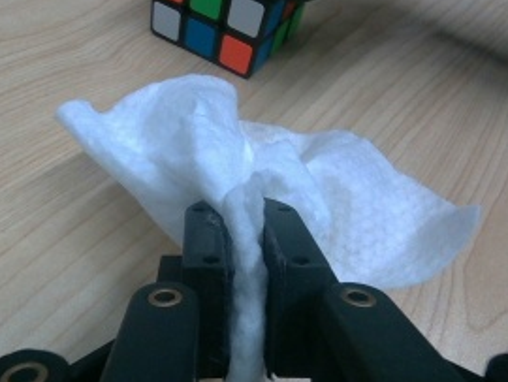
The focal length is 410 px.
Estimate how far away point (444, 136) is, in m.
0.186
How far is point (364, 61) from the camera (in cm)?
21.1
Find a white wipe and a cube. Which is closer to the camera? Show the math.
White wipe: at (174, 143), depth ≈ 10.2 cm
Cube: at (234, 27), depth ≈ 17.3 cm
Depths: 10.2 < 17.3
Closer to the camera: white wipe
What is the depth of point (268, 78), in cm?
19.2
